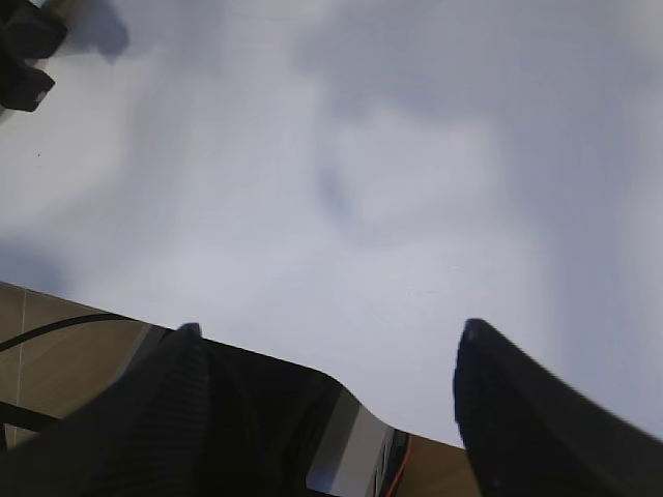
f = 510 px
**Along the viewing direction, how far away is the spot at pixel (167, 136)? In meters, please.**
Roughly 0.325m.

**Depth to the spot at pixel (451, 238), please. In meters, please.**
Approximately 0.304m.

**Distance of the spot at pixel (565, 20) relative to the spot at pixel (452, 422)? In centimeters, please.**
They're about 24.6cm apart.

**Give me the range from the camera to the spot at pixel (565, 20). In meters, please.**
The spot at pixel (565, 20) sits about 0.271m away.

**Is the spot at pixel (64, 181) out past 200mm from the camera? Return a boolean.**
true

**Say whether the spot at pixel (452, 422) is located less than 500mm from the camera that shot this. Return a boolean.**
true

